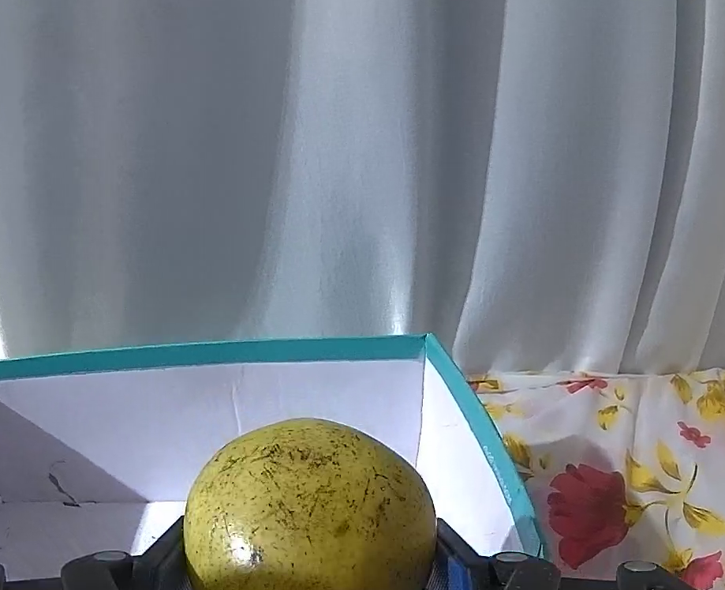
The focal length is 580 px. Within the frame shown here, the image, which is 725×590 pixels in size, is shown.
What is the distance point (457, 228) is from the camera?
40.0cm

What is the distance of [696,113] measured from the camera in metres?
0.368

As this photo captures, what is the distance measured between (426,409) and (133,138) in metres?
0.240

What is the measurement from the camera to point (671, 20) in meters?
0.330

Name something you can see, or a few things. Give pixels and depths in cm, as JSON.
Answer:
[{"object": "box", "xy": [472, 455], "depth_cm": 24.3}, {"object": "yellow-green fruit", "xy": [309, 543], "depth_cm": 9.6}]

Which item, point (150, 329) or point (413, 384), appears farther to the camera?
point (150, 329)

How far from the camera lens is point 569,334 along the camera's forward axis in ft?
1.475

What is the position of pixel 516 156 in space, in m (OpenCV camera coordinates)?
(0.103, -0.094, 0.379)

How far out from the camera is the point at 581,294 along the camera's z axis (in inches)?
16.98

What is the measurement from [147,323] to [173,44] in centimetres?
19.3

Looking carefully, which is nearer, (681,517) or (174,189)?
(681,517)

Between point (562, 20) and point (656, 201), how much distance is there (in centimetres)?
14.7

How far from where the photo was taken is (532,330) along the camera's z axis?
443mm

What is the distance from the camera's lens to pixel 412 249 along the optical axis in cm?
39.7

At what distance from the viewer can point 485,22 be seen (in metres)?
0.344

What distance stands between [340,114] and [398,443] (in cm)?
20.2

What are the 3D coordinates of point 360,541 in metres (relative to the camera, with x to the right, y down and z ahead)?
(0.000, 0.043, 0.098)

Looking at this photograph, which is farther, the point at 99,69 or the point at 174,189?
the point at 174,189
